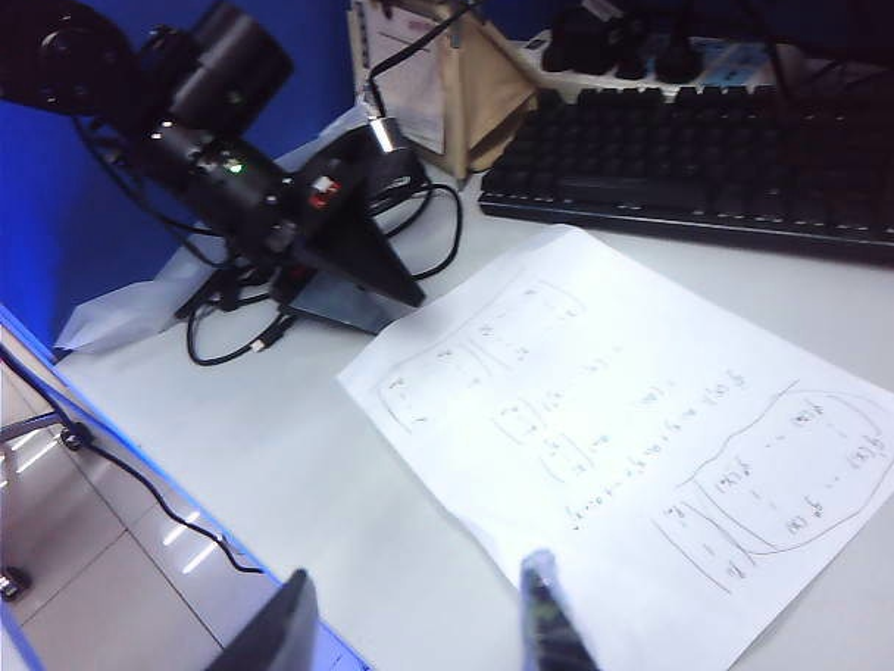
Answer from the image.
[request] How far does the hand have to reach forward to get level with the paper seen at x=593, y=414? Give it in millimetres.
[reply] 242 millimetres
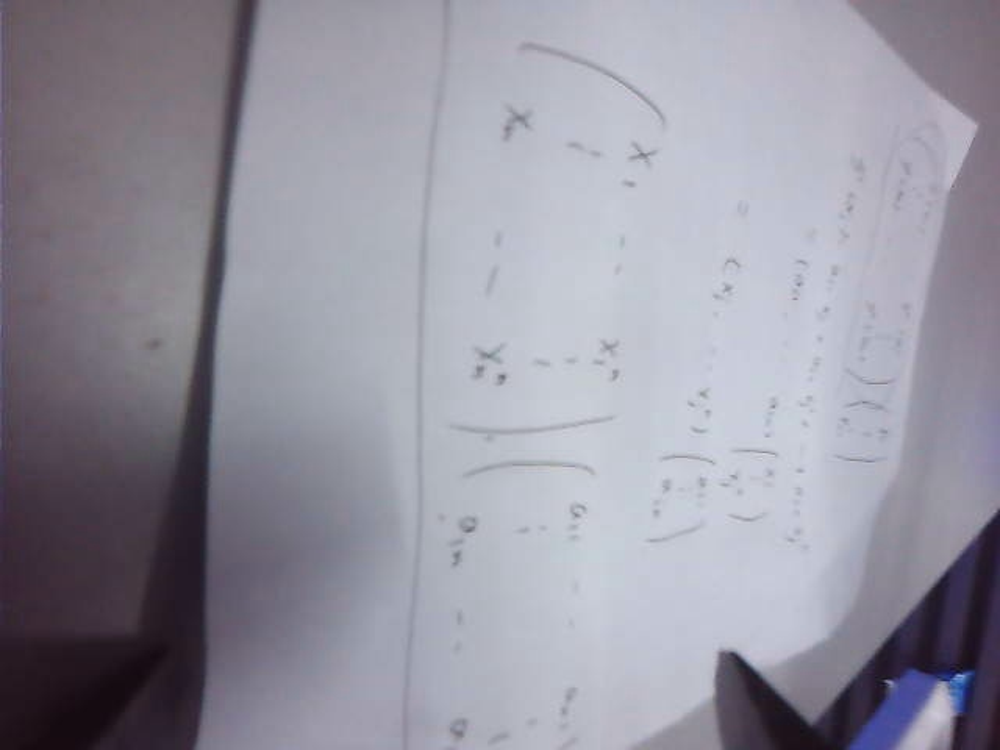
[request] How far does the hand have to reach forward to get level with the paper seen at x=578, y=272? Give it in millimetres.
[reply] 76 millimetres
